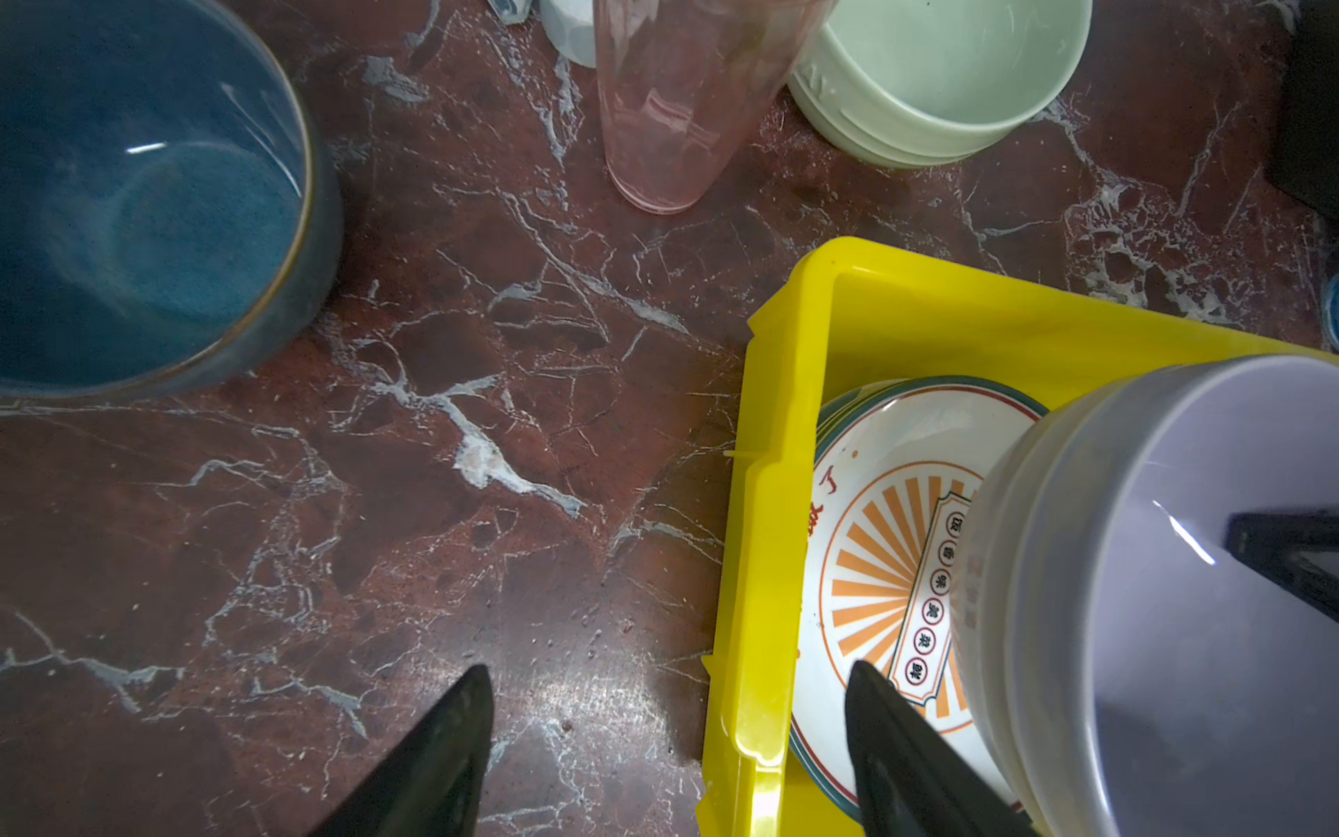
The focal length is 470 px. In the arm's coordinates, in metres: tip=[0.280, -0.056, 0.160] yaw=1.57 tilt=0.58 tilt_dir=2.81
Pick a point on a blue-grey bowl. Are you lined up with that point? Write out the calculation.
Blue-grey bowl: pixel (169, 193)
Where the gripper would land: (601, 549)
Error right in the picture ≈ -0.196 m
Error up in the picture ≈ 0.155 m
Picture right, in the arm's axes = (cos(yaw), sin(yaw)) = (cos(1.57), sin(1.57)) = (0.001, 1.000)
Picture up, in the arm's axes = (-sin(yaw), cos(yaw)) = (-1.000, 0.001)
Move = error right × picture right + error up × picture up = -0.196 × (0.001, 1.000) + 0.155 × (-1.000, 0.001) = (-0.155, -0.196) m
Goal = tip + move = (0.280, -0.056) + (-0.155, -0.196) = (0.125, -0.252) m
Distance to move = √((-0.155)² + (-0.196)²) = 0.250 m
Lined up (within 0.02 m)? 0.250 ≥ 0.02, so no
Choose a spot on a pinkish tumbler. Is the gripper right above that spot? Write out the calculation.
Pinkish tumbler: pixel (694, 62)
Where the gripper would land: (601, 549)
Error right in the picture ≈ 0.016 m
Error up in the picture ≈ 0.155 m
Picture right, in the arm's axes = (cos(yaw), sin(yaw)) = (cos(1.57), sin(1.57)) = (0.001, 1.000)
Picture up, in the arm's axes = (-sin(yaw), cos(yaw)) = (-1.000, 0.001)
Move = error right × picture right + error up × picture up = 0.016 × (0.001, 1.000) + 0.155 × (-1.000, 0.001) = (-0.155, 0.016) m
Goal = tip + move = (0.280, -0.056) + (-0.155, 0.016) = (0.125, -0.040) m
Distance to move = √((-0.155)² + 0.016²) = 0.156 m
Lined up (within 0.02 m)? 0.156 ≥ 0.02, so no
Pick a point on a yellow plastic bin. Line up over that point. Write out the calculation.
Yellow plastic bin: pixel (876, 312)
Where the gripper would land: (601, 549)
Error right in the picture ≈ 0.102 m
Error up in the picture ≈ 0.098 m
Picture right, in the arm's axes = (cos(yaw), sin(yaw)) = (cos(1.57), sin(1.57)) = (0.001, 1.000)
Picture up, in the arm's axes = (-sin(yaw), cos(yaw)) = (-1.000, 0.001)
Move = error right × picture right + error up × picture up = 0.102 × (0.001, 1.000) + 0.098 × (-1.000, 0.001) = (-0.098, 0.102) m
Goal = tip + move = (0.280, -0.056) + (-0.098, 0.102) = (0.182, 0.046) m
Distance to move = √((-0.098)² + 0.102²) = 0.141 m
Lined up to begin with (within 0.02 m)? 0.141 ≥ 0.02, so no
